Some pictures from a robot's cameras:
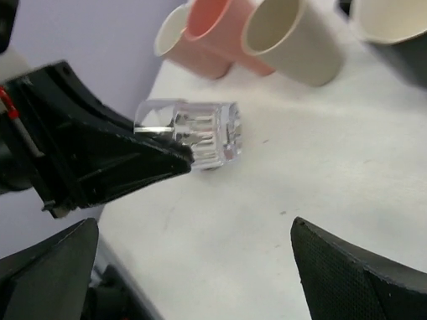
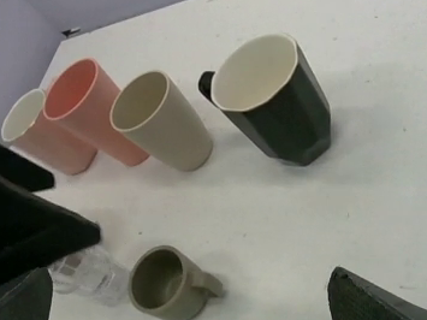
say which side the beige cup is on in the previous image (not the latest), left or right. right
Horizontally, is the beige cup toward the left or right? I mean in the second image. left
